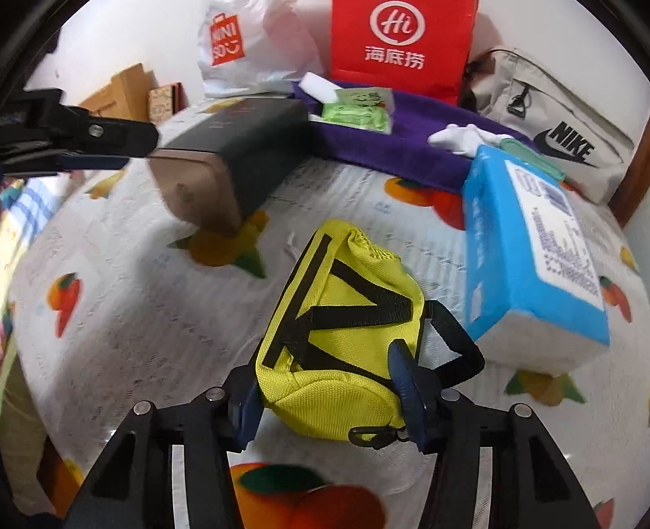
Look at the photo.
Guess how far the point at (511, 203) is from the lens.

11.8 centimetres.

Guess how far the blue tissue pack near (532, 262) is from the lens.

9.3 centimetres.

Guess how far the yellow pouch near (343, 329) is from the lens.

12.5 centimetres.

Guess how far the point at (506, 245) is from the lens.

10.1 centimetres.

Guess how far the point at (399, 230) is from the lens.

18.2 centimetres.

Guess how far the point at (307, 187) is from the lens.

21.2 centimetres.

